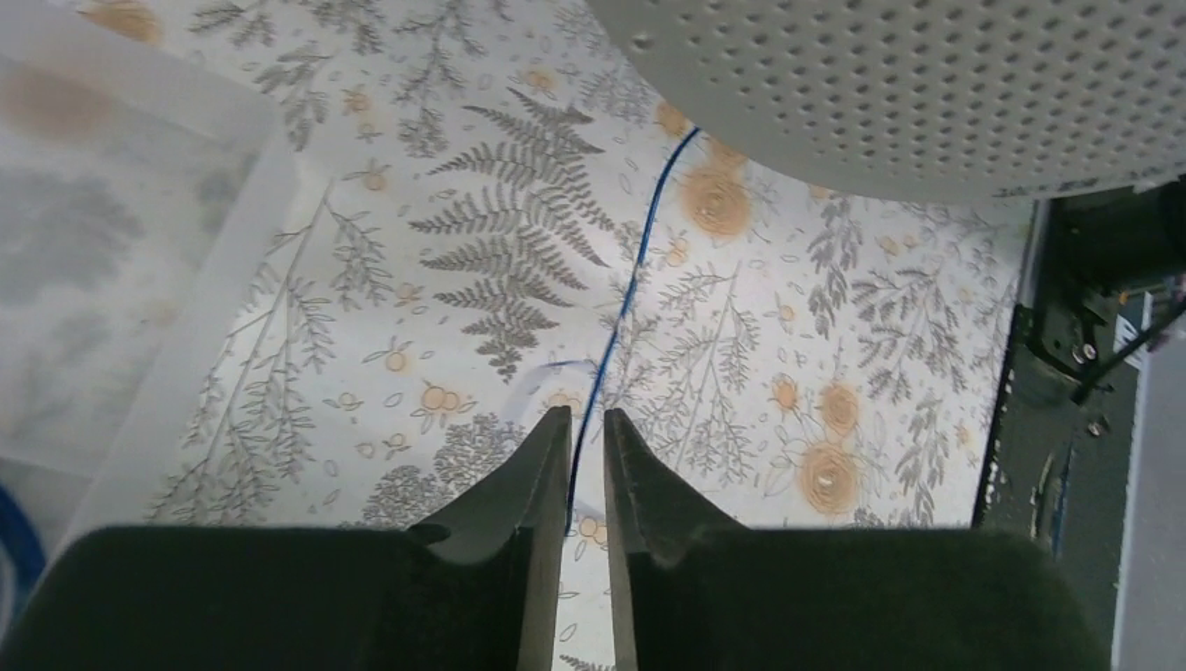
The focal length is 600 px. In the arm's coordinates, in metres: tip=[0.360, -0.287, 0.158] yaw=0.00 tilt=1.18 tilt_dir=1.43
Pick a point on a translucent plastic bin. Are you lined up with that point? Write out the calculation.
Translucent plastic bin: pixel (150, 171)
Going straight down, the gripper lands at: (491, 462)
Error right in the picture ≈ -0.156 m
Error up in the picture ≈ 0.118 m
Picture right, in the arm's axes = (cos(yaw), sin(yaw)) = (cos(0.00), sin(0.00)) = (1.000, 0.000)
Picture up, in the arm's axes = (-sin(yaw), cos(yaw)) = (0.000, 1.000)
Move = error right × picture right + error up × picture up = -0.156 × (1.000, 0.000) + 0.118 × (0.000, 1.000) = (-0.156, 0.118) m
New position = tip + move = (0.360, -0.287) + (-0.156, 0.118) = (0.204, -0.169) m
Distance to move = √((-0.156)² + 0.118²) = 0.196 m
Lined up (within 0.02 m)? 0.196 ≥ 0.02, so no
